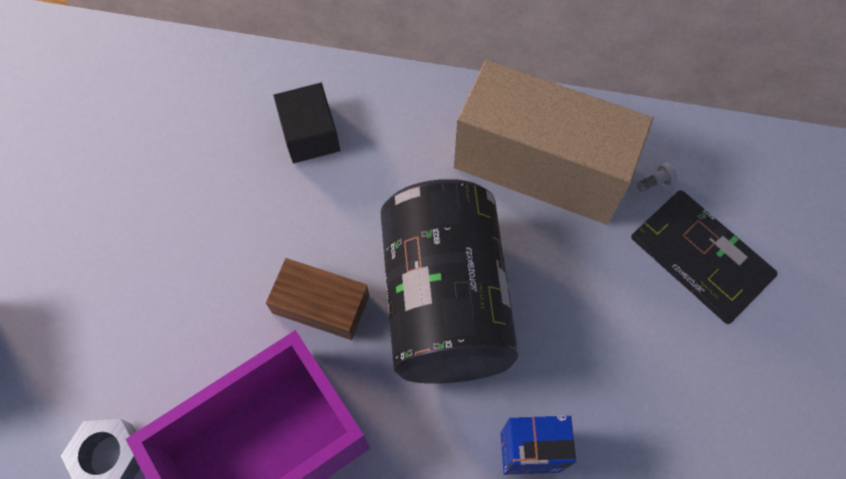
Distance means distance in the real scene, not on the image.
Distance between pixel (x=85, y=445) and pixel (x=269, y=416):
11 cm
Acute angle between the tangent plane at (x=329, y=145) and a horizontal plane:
90°
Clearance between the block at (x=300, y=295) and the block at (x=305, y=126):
8 cm
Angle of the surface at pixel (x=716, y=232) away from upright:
90°
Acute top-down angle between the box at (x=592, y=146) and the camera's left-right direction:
23°
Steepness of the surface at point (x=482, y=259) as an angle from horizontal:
33°
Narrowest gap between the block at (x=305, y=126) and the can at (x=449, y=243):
7 cm
